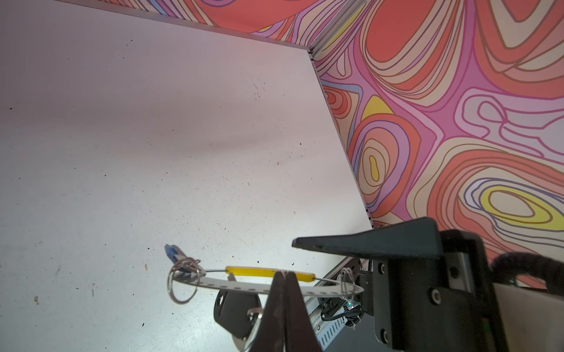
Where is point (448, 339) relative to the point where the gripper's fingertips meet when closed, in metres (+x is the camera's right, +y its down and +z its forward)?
(0.081, 0.025, 0.002)

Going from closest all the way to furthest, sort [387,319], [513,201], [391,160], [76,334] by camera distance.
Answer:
[387,319], [76,334], [513,201], [391,160]

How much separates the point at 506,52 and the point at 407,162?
32.3 centimetres

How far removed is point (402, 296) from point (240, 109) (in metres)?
0.508

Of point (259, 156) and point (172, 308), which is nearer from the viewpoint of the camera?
point (172, 308)

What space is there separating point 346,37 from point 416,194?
0.583m

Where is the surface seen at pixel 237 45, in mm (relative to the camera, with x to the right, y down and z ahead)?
(-138, -357, 590)

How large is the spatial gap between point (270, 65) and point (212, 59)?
19.2 cm

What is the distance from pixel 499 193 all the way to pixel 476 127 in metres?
0.169

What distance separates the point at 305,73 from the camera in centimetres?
74.2

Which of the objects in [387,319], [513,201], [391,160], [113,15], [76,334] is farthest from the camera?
[391,160]

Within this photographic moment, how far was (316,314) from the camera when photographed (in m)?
0.504

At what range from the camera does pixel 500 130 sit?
48.4cm

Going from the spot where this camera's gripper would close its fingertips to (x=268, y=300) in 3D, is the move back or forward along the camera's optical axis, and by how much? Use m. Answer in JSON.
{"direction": "back", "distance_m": 0.019}

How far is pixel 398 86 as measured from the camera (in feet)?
2.080

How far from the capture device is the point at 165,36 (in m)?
0.470

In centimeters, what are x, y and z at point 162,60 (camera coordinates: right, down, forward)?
(-27.8, -24.1, 45.1)

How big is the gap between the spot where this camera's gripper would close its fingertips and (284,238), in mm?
431

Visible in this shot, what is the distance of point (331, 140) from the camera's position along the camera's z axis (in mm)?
727

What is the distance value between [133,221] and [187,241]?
9.9 cm

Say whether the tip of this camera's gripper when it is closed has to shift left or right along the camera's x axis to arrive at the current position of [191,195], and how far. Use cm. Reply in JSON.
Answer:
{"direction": "left", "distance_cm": 19.1}

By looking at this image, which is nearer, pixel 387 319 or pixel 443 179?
pixel 387 319

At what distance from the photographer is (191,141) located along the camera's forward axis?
0.441 m

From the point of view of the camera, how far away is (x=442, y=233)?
0.116 meters

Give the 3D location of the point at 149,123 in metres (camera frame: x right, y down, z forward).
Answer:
(-0.274, -0.095, 0.403)

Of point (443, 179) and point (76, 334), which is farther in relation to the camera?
point (443, 179)

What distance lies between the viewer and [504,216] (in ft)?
1.674
